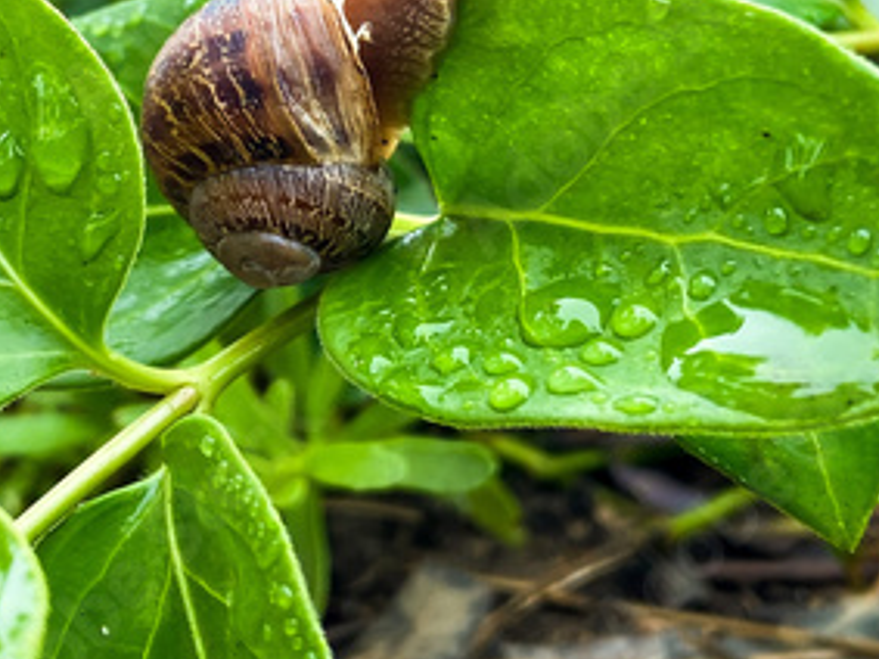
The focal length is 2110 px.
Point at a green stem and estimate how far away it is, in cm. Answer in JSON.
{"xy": [163, 414], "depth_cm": 20.8}
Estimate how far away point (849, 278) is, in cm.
18.1
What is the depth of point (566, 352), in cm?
19.0
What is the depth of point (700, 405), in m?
0.183
